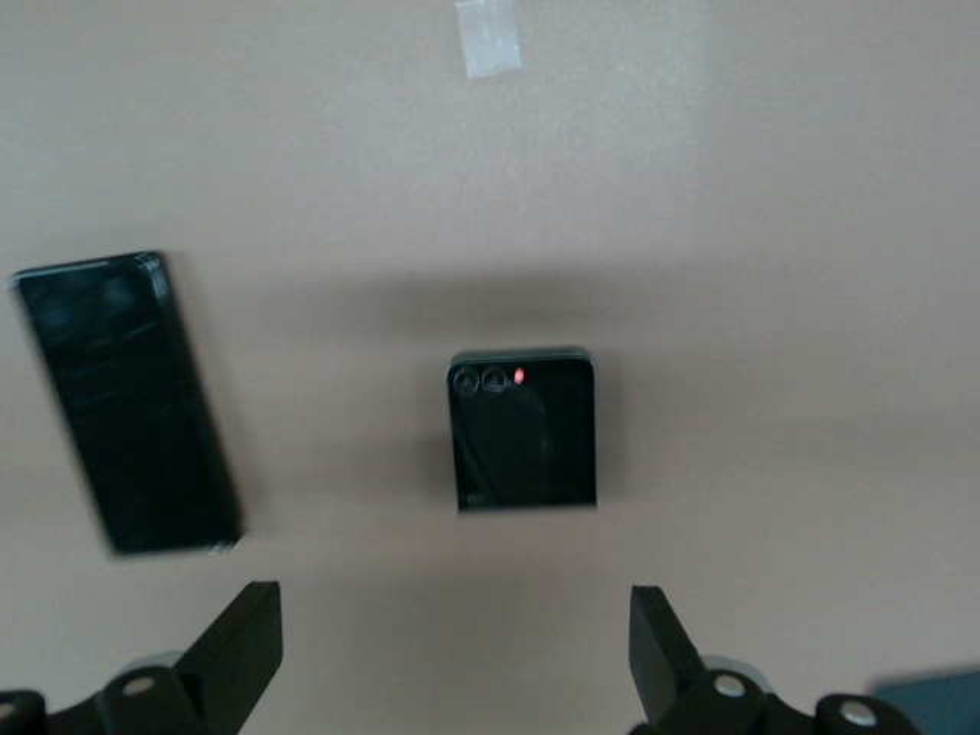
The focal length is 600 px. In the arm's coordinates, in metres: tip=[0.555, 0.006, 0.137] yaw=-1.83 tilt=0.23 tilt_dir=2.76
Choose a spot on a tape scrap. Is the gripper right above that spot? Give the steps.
Tape scrap: at (490, 35)
Where the gripper would land: (480, 419)
Offset right in the image ~ 0.008 m
Offset up in the image ~ 0.169 m
Image right, in the arm's axes = (cos(yaw), sin(yaw)) = (cos(-1.83), sin(-1.83)) = (-0.256, -0.967)
Image up, in the arm's axes = (-sin(yaw), cos(yaw)) = (0.967, -0.256)
Move = offset right * image right + offset up * image up = 0.008 * (-0.256, -0.967) + 0.169 * (0.967, -0.256) = (0.161, -0.051) m
New position = tip + move = (0.555, 0.006) + (0.161, -0.051) = (0.716, -0.045) m
Distance to move = sqrt(0.161**2 + (-0.051)**2) = 0.169 m
Lined up (within 0.02 m)? 0.169 >= 0.02, so no
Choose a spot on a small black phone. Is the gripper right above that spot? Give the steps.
Small black phone: at (525, 438)
Where the gripper would land: (480, 419)
Offset right in the image ~ 0.022 m
Offset up in the image ~ -0.011 m
Image right, in the arm's axes = (cos(yaw), sin(yaw)) = (cos(-1.83), sin(-1.83)) = (-0.256, -0.967)
Image up, in the arm's axes = (-sin(yaw), cos(yaw)) = (0.967, -0.256)
Move = offset right * image right + offset up * image up = 0.022 * (-0.256, -0.967) + (-0.011) * (0.967, -0.256) = (-0.016, -0.018) m
New position = tip + move = (0.555, 0.006) + (-0.016, -0.018) = (0.539, -0.012) m
Distance to move = sqrt((-0.016)**2 + (-0.018)**2) = 0.024 m
Lined up (within 0.02 m)? 0.024 >= 0.02, so no
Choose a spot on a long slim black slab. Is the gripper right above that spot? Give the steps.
Long slim black slab: at (126, 405)
Where the gripper would land: (480, 419)
Offset right in the image ~ -0.180 m
Offset up in the image ~ 0.005 m
Image right, in the arm's axes = (cos(yaw), sin(yaw)) = (cos(-1.83), sin(-1.83)) = (-0.256, -0.967)
Image up, in the arm's axes = (-sin(yaw), cos(yaw)) = (0.967, -0.256)
Move = offset right * image right + offset up * image up = -0.180 * (-0.256, -0.967) + 0.005 * (0.967, -0.256) = (0.051, 0.173) m
New position = tip + move = (0.555, 0.006) + (0.051, 0.173) = (0.606, 0.179) m
Distance to move = sqrt(0.051**2 + 0.173**2) = 0.180 m
Lined up (within 0.02 m)? 0.180 >= 0.02, so no
